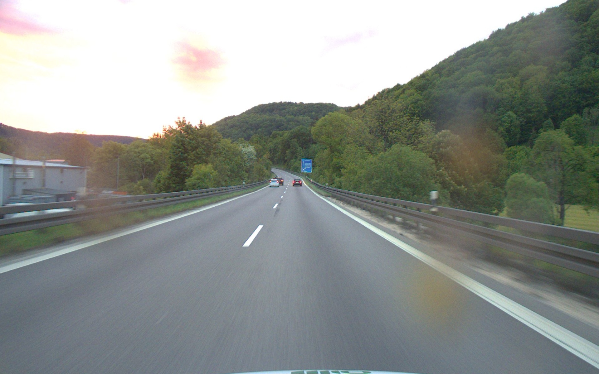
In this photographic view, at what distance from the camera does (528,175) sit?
58150 mm

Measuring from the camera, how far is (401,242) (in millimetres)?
13550

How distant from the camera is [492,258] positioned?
420 inches

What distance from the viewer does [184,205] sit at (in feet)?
86.8

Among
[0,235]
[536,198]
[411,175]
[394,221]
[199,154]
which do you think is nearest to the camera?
[0,235]

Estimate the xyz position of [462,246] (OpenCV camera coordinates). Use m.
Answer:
(4.12, 1.55, 13.12)

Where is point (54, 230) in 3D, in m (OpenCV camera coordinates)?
(-6.26, 1.11, 12.64)

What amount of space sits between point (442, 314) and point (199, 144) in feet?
225

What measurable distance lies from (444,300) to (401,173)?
56201mm

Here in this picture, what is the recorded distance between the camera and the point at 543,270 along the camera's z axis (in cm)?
897

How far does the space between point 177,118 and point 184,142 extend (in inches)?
249

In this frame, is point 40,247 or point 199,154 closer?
point 40,247

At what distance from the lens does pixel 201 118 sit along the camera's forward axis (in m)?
74.3

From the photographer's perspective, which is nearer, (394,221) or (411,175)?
(394,221)

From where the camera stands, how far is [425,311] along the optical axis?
6.25 meters

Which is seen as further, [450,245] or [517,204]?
[517,204]

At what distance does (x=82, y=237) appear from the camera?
1353 cm

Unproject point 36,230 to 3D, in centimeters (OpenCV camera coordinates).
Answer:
(-595, 98, 1115)

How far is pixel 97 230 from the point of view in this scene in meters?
14.6

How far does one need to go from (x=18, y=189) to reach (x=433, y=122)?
55.4m

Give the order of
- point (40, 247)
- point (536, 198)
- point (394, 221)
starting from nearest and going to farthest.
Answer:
point (40, 247) → point (394, 221) → point (536, 198)

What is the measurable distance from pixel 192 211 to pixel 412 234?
13.2 metres

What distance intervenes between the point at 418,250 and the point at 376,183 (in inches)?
1972
